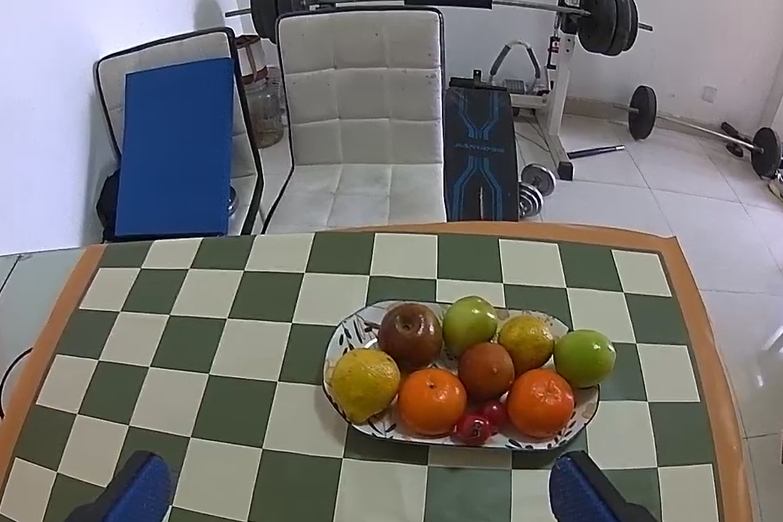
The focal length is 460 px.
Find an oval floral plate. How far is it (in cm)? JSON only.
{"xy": [355, 331], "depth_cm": 47.9}
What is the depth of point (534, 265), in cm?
53.9
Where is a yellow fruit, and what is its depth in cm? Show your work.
Pixel: (364, 379)
Opposite edges: (335, 401), (394, 361)
Size in pixels = √((394 − 335)² + (401 − 361)²) = 71 px
Actual size ≈ 6.3 cm
Depth = focal length × actual size / size in pixels = 460 × 6.3 / 71 = 40.8 cm
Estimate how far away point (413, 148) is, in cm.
112.4
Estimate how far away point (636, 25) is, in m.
1.257
